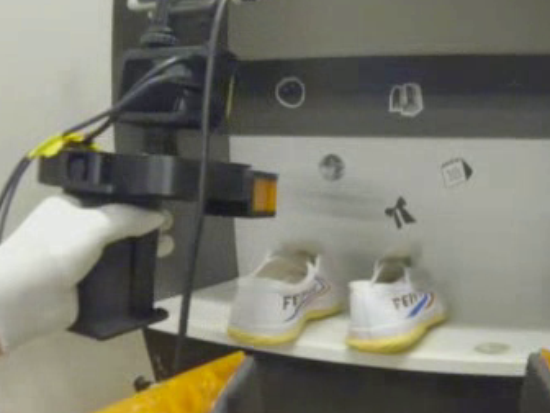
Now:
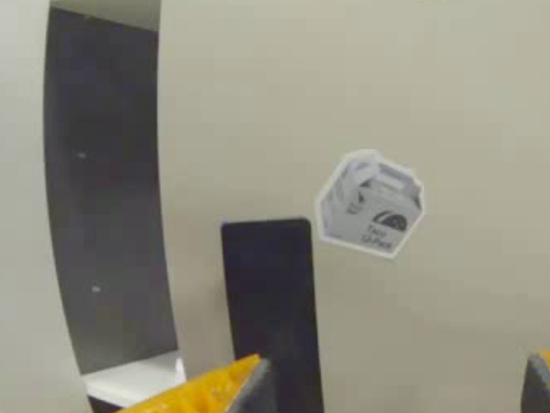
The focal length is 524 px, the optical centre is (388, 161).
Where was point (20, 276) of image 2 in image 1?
hidden
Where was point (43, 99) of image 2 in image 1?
[110, 48]
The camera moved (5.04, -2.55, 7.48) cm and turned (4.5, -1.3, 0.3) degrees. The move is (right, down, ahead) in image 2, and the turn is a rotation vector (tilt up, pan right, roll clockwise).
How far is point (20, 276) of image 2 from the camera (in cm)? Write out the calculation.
Match in image 1: hidden, so can't triangulate
Depth ~ 37.8 cm
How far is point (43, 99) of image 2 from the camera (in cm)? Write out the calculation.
Match in image 1: (110, 48)
Lens distortion: too large to triangulate
Depth ~ 41.7 cm
